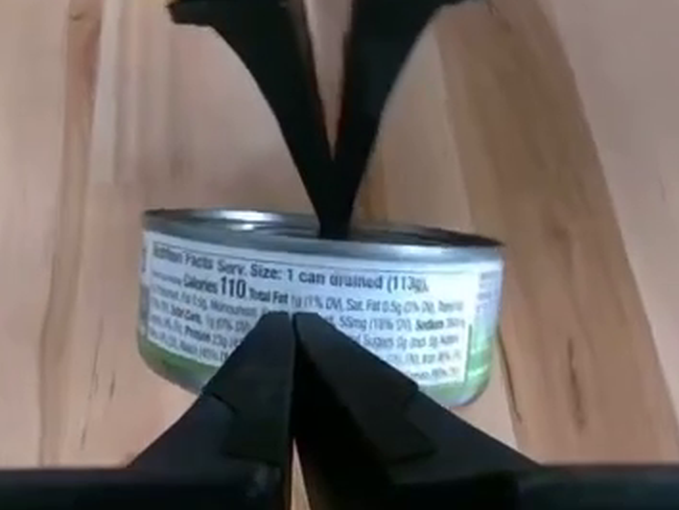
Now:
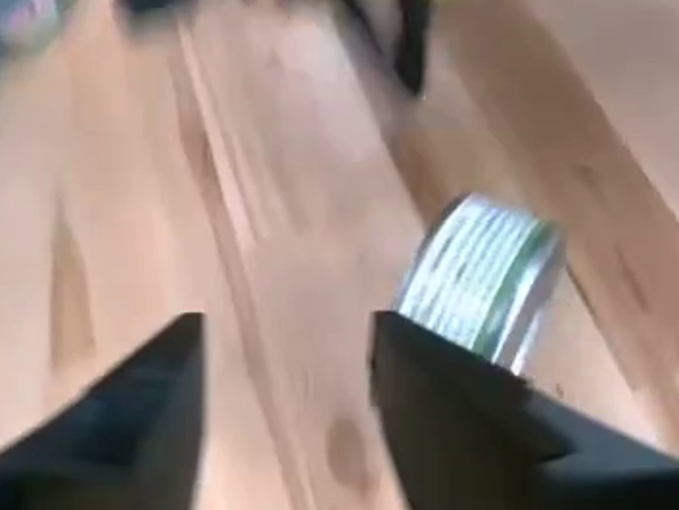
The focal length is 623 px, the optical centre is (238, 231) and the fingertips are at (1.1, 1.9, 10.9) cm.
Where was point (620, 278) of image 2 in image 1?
[562, 382]
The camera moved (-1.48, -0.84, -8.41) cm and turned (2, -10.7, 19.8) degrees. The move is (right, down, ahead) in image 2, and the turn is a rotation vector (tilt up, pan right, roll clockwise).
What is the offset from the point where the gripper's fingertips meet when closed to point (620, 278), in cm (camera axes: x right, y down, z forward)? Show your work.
In image 1: (562, 382)
Lens distortion: small
Without the rotation = (562, 382) rotated by (-2, 10.7, -19.8) degrees = (772, 269)
Disparity in x = 772 - 620 = 152 px
Pixels from centre = 772 - 238 = 534 px
Depth = (focal length * move right - pixels from centre * move ahead) / disparity = (623 * (-1.48) - 534 * (-8.41)) / 152 = (-922.04 - (-4490.94)) / 152 = 3568.9 / 152 = 23.5 cm
Right of the camera = (x - centre x) * depth / focal length = (620 - 238) * 23.5 / 623 = 14.4 cm
Down from the camera = (y - centre y) * depth / focal length = (278 - 231) * 23.5 / 623 = 1.8 cm
Offset = (right, down, depth) - fingertips = (14.4, 1.8, 23.5) - (1.1, 1.9, 10.9) = (13.3, -0.1, 12.6) cm
If I closed now, would that point be between the fingertips? no
